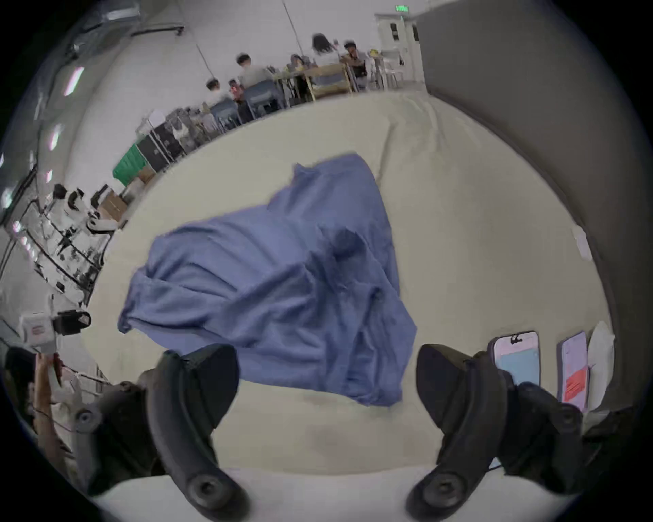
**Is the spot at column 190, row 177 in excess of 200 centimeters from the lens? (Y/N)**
N

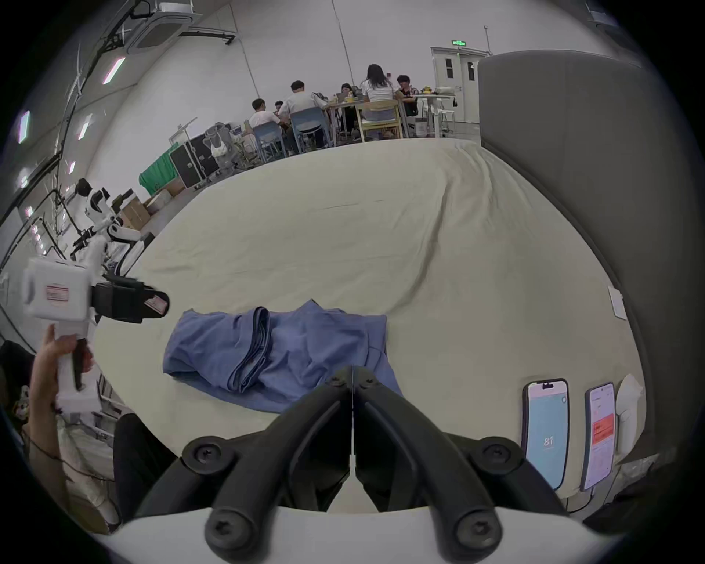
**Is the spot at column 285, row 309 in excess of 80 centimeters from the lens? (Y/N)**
N

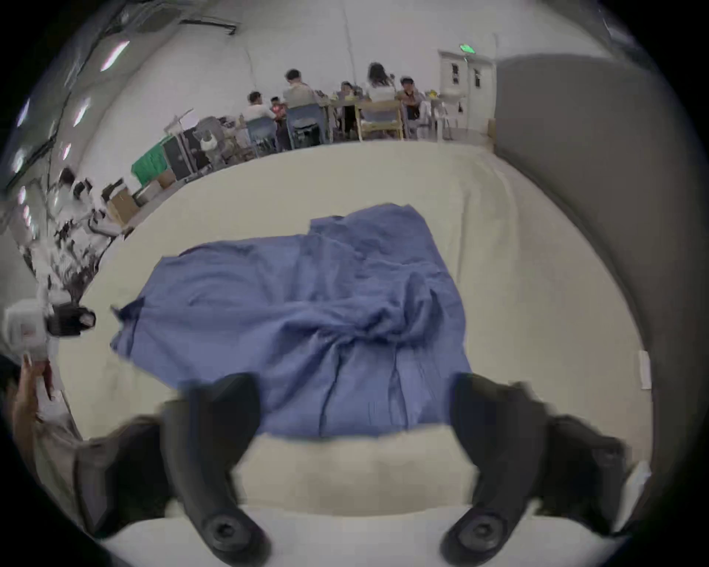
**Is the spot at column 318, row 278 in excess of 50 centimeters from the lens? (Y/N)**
N

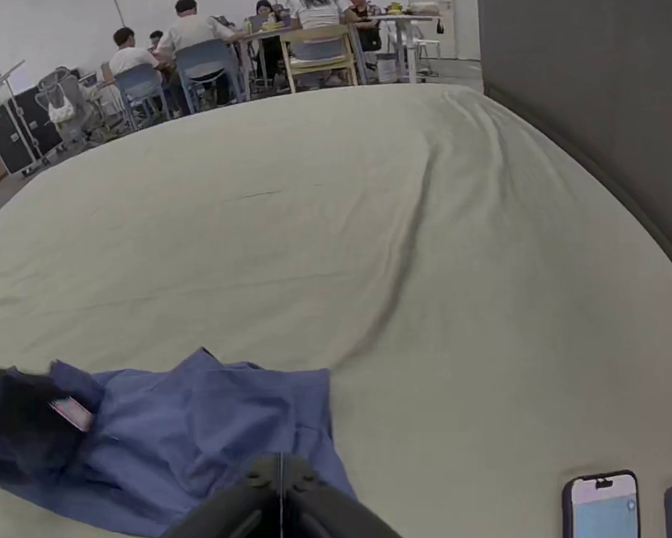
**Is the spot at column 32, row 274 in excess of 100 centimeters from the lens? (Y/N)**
N

